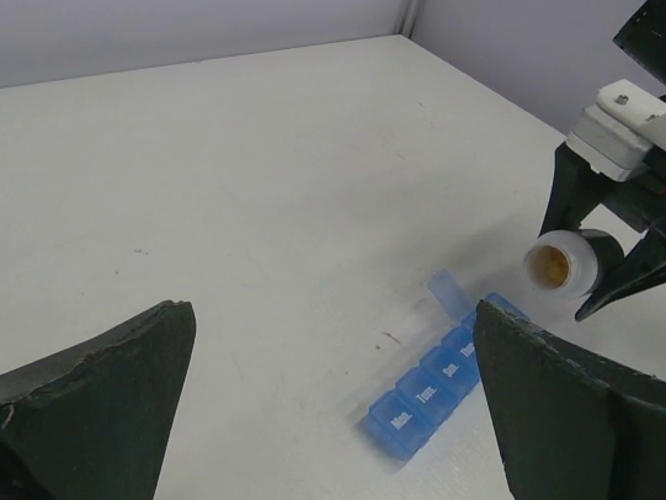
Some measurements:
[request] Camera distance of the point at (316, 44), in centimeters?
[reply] 75.9 centimeters
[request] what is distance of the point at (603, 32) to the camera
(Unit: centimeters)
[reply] 66.3 centimeters
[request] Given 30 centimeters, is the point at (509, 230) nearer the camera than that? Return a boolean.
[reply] false
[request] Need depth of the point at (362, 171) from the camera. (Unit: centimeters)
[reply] 53.4 centimeters
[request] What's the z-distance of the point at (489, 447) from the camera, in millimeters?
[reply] 329 millimeters
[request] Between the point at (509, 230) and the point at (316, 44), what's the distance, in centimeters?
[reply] 44.5 centimeters
